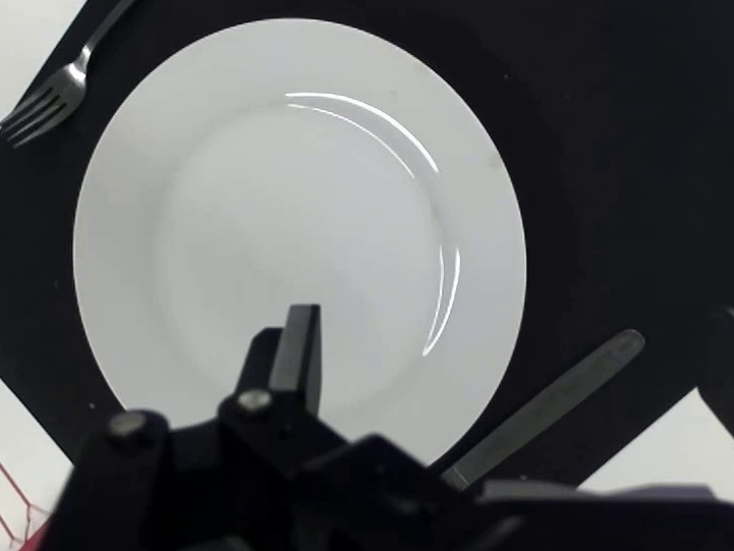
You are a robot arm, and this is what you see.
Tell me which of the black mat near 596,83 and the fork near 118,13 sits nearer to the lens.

The black mat, I think.

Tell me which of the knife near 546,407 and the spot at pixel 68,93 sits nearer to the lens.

The knife near 546,407, I think.

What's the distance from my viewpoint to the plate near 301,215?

Looks like 362 mm.

